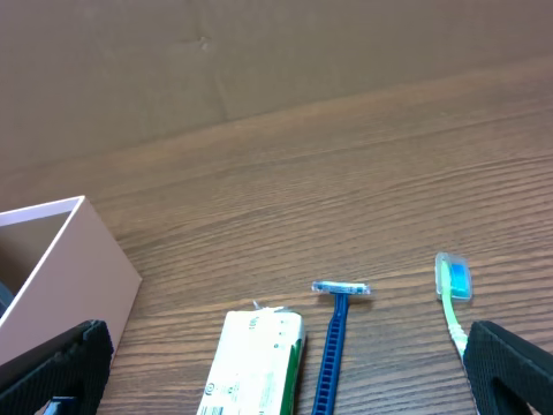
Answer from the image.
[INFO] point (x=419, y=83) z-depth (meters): 0.57
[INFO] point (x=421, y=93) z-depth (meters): 0.54
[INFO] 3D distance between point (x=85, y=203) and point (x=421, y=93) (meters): 0.47
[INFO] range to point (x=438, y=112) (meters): 0.49
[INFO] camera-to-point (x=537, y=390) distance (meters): 0.07
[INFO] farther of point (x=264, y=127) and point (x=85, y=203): point (x=264, y=127)
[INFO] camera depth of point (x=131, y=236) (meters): 0.43
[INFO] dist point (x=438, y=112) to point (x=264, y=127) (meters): 0.25
